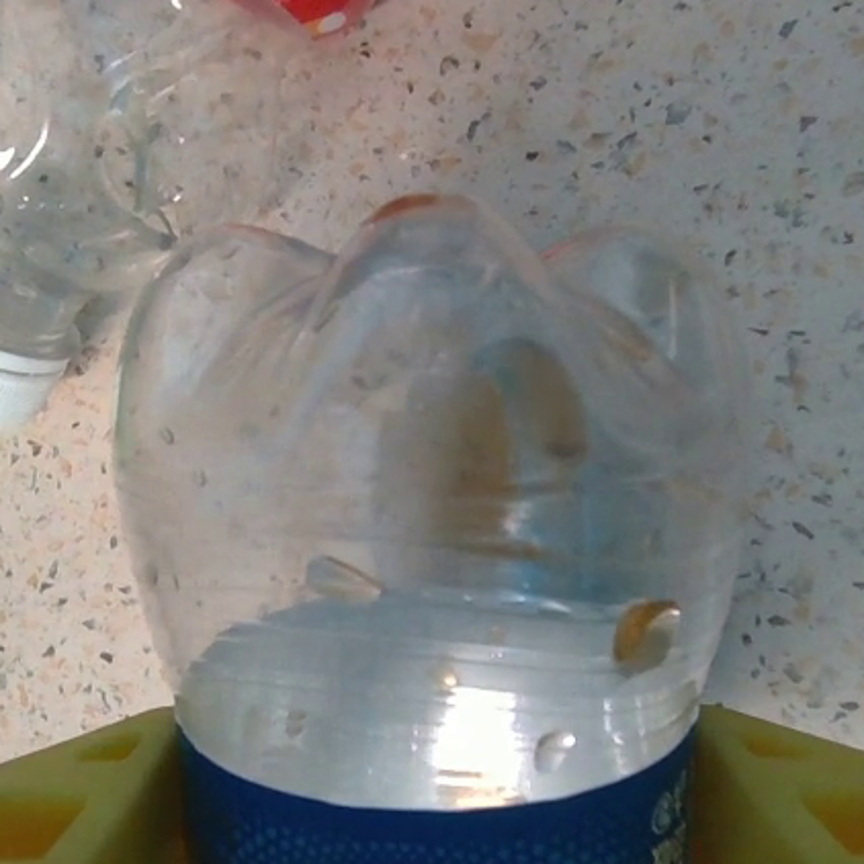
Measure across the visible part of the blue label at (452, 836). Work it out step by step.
Actual size ≈ 4.8 cm
Edges: (190, 839), (687, 835)
Apparent size = sqrt((687 - 190)^2 + (839 - 835)^2) = 497 px
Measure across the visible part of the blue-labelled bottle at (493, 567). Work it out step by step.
Actual size ≈ 10.6 cm
Edges: (138, 567), (736, 567)
Apparent size = 736 - 138 = 598 px
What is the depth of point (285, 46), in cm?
14.7
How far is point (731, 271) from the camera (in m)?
0.125
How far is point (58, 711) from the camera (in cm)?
15.9
